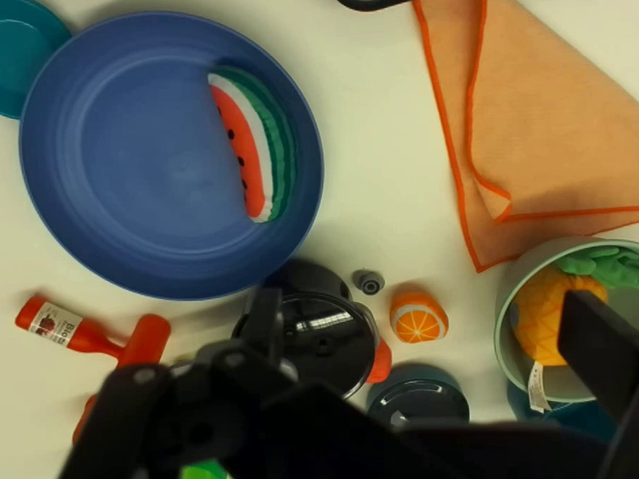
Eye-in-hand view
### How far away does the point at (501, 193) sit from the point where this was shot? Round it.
That's 48 cm.

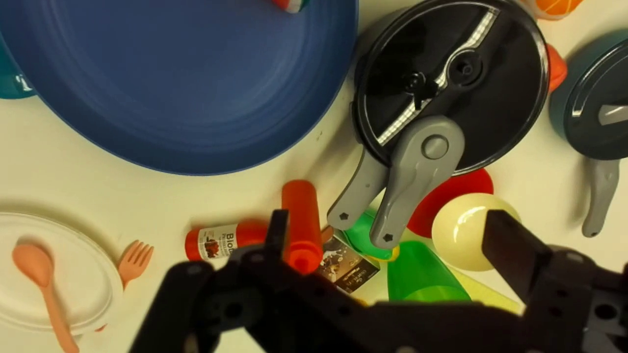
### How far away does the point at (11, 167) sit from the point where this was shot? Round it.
That's 33 cm.

